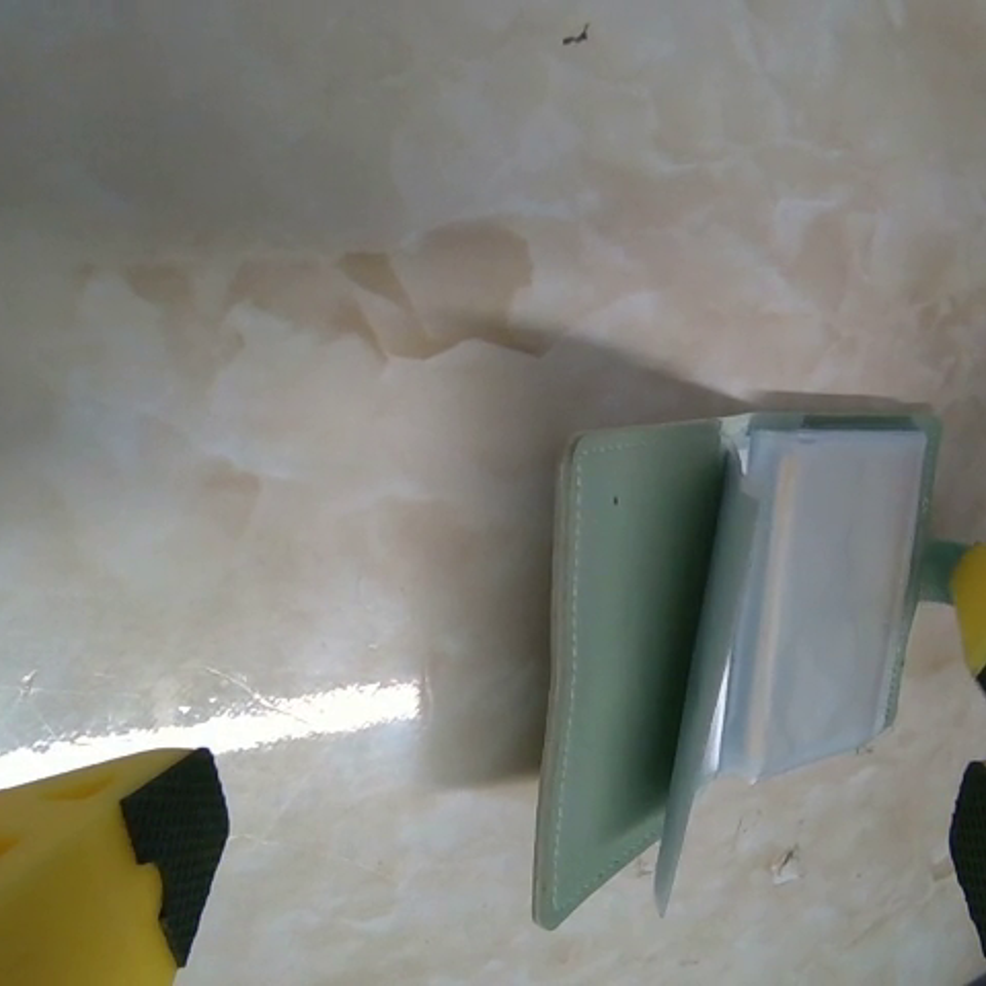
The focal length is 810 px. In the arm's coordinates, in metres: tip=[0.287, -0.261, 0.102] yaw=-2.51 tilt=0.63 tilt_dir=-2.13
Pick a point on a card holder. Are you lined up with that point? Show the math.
Card holder: at (627, 680)
Where the gripper would land, going straight down: (347, 584)
Gap right in the image ~ 0.052 m
Gap up in the image ~ -0.024 m
Image right, in the arm's axes = (cos(yaw), sin(yaw)) = (cos(-2.51), sin(-2.51)) = (-0.807, -0.590)
Image up, in the arm's axes = (-sin(yaw), cos(yaw)) = (0.590, -0.807)
Move = gap right * image right + gap up * image up = 0.052 * (-0.807, -0.590) + (-0.024) * (0.590, -0.807) = (-0.056, -0.011) m
New position = tip + move = (0.287, -0.261) + (-0.056, -0.011) = (0.231, -0.272) m
Length of the move = sqrt((-0.056)**2 + (-0.011)**2) = 0.057 m
Lined up (within 0.02 m)? 0.057 >= 0.02, so no
